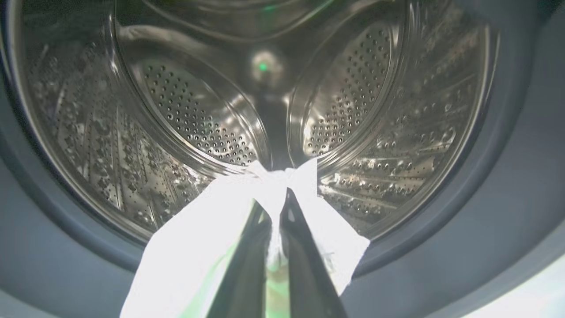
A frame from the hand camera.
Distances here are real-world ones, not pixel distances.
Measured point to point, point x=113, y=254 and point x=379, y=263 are 22 cm apart.
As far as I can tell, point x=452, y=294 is 13 cm from the camera.
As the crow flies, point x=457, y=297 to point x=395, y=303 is 4 cm.
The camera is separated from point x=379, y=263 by 18 cm.
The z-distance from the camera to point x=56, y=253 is 13 cm.
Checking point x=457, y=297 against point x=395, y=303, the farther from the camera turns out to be point x=395, y=303.
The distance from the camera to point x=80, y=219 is 16 cm.
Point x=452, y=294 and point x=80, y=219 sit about 27 cm from each other.
